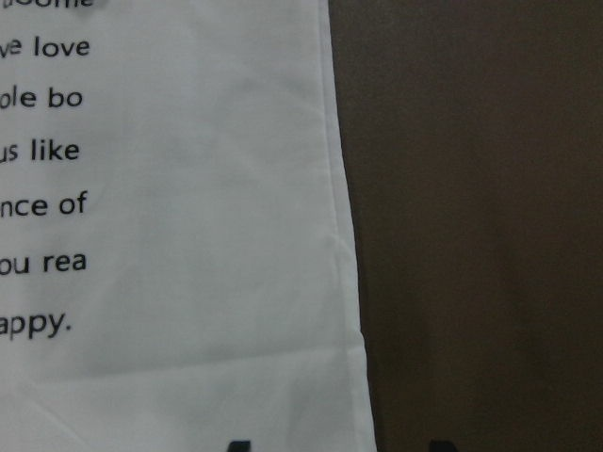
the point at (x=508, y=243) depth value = 0.175 metres.
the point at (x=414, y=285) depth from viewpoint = 0.171 metres.
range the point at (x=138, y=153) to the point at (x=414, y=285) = 0.122 metres.
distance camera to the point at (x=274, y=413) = 0.162 metres.
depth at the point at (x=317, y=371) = 0.165 metres.
